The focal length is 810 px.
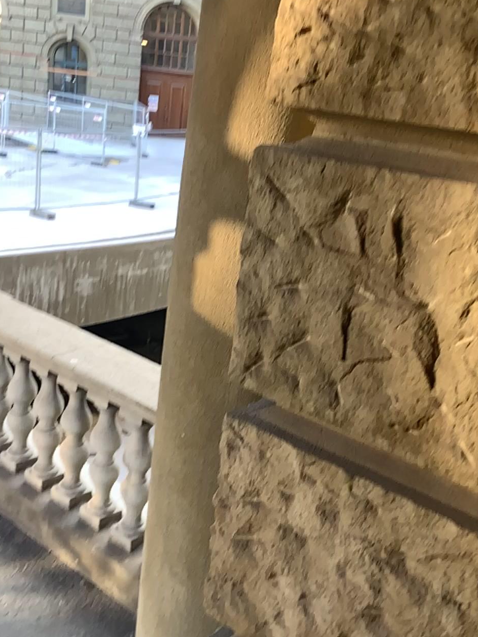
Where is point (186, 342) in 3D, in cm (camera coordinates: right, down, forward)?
(-14, 6, 212)

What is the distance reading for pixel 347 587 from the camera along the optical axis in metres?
1.42

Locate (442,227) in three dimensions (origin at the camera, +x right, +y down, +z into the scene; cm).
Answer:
(30, -13, 119)

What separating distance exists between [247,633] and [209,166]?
1053 millimetres

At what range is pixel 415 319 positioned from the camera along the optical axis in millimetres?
1243

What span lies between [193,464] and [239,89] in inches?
38.7

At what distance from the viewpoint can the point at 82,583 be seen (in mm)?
3729

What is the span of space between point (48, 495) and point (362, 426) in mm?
3045

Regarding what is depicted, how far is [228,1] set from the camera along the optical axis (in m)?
1.87

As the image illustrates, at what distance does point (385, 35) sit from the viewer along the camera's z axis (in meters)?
1.20

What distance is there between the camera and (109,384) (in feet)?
11.6

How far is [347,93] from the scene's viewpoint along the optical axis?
127cm

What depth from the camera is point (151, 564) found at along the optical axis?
2.36 m

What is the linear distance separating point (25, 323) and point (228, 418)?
8.98 ft

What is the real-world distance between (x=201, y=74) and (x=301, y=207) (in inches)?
29.5

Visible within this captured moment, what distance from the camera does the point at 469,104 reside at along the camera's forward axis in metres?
1.14

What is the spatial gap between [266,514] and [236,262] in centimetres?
59

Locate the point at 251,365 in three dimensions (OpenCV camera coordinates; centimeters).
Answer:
(2, 8, 148)
